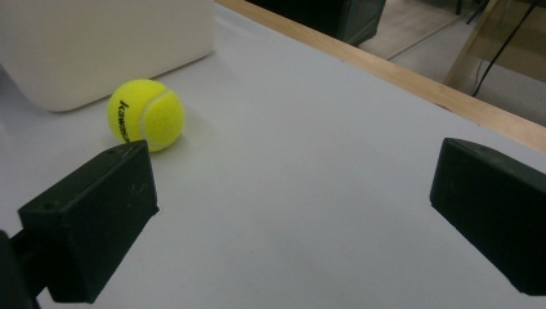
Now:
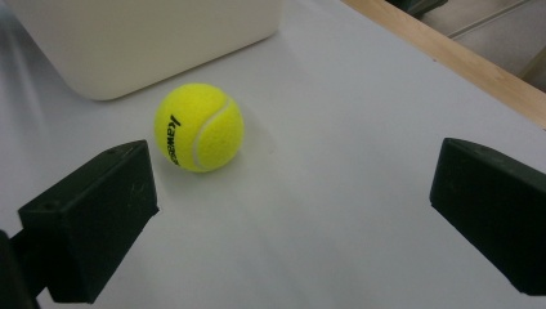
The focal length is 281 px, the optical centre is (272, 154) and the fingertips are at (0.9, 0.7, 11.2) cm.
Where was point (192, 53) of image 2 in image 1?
[139, 68]
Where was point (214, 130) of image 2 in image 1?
[157, 109]
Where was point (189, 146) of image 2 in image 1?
[137, 122]
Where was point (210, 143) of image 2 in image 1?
[154, 120]
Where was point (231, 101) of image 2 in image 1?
[170, 90]
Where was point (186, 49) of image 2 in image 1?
[133, 64]
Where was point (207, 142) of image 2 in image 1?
[152, 118]
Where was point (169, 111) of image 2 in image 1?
[118, 98]
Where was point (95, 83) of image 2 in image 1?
[54, 93]
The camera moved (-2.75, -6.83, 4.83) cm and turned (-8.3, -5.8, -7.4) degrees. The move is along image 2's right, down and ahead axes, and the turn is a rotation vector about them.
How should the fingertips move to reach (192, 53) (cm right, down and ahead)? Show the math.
In image 1: (139, 68)
Lens distortion: small
Corrected for the turn = (139, 68) rotated by (8.3, 5.8, 7.4) degrees = (180, 10)
Disparity in y = 10 - 53 = -43 px
Pixels from centre = 10 - 154 = -144 px
Depth = (focal length * move down - pixels from centre * move ahead) / disparity = (281 * (-6.83) - (-144) * 4.83) / (-43) = (-1919.23 - (-695.52)) / (-43) = -1223.71 / (-43) = 28.5 cm
Right of the camera = (x - centre x) * depth / focal length = (192 - 272) * 28.5 / 281 = -8.1 cm
Down from the camera = (y - centre y) * depth / focal length = (53 - 154) * 28.5 / 281 = -10.2 cm
From the fingertips = (right, down, depth) - fingertips = (-8.1, -10.2, 28.5) - (0.9, 0.7, 11.2) = (-9.0, -10.9, 17.3) cm
Would the fingertips close on that exact spot? no
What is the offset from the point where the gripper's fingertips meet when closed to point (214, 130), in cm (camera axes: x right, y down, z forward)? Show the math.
In image 1: (157, 109)
Lens distortion: small
Corrected for the turn = (157, 109) rotated by (8.3, 5.8, 7.4) degrees = (195, 55)
Disparity in y = 55 - 130 = -75 px
Pixels from centre = 55 - 154 = -99 px
Depth = (focal length * move down - pixels from centre * move ahead) / disparity = (281 * (-6.83) - (-99) * 4.83) / (-75) = (-1919.23 - (-478.17)) / (-75) = -1441.06 / (-75) = 19.2 cm
Right of the camera = (x - centre x) * depth / focal length = (214 - 272) * 19.2 / 281 = -4.0 cm
Down from the camera = (y - centre y) * depth / focal length = (130 - 154) * 19.2 / 281 = -1.6 cm
From the fingertips = (right, down, depth) - fingertips = (-4.0, -1.6, 19.2) - (0.9, 0.7, 11.2) = (-4.9, -2.3, 8.0) cm
Would the fingertips close on that exact spot? no
